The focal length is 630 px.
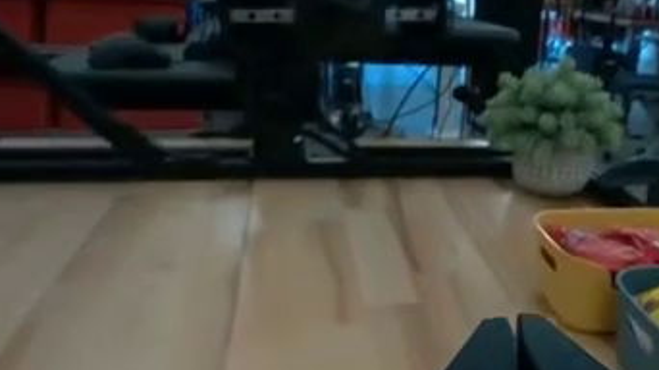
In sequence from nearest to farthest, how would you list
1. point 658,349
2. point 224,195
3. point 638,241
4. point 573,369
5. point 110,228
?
point 573,369, point 658,349, point 638,241, point 110,228, point 224,195

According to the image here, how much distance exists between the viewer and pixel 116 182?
2.460 feet

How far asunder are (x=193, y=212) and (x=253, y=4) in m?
0.229

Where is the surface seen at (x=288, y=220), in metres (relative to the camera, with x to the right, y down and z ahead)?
(-0.038, 0.036, 0.630)

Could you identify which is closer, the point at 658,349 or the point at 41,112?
the point at 658,349

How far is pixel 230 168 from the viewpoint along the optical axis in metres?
0.756

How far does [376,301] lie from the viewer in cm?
47.0

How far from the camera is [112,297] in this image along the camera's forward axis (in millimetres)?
487

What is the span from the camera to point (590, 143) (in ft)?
2.166

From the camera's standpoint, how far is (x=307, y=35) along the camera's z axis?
0.513m

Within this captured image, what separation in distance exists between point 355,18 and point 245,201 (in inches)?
10.50

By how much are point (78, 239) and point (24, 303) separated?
11.7cm

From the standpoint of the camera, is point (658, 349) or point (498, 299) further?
point (498, 299)

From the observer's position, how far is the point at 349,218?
2.081 ft

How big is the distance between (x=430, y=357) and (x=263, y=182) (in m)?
0.398

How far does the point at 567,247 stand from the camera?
1.457 ft

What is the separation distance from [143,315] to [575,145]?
46.4 cm

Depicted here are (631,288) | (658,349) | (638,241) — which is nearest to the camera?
(658,349)

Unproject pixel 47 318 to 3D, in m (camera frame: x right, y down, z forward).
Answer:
(-0.190, 0.093, 0.459)

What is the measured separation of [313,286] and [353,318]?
61 millimetres

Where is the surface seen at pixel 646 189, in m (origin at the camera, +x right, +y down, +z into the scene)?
(0.370, 0.004, 0.687)

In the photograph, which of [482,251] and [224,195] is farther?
[224,195]

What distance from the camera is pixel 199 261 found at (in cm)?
54.4
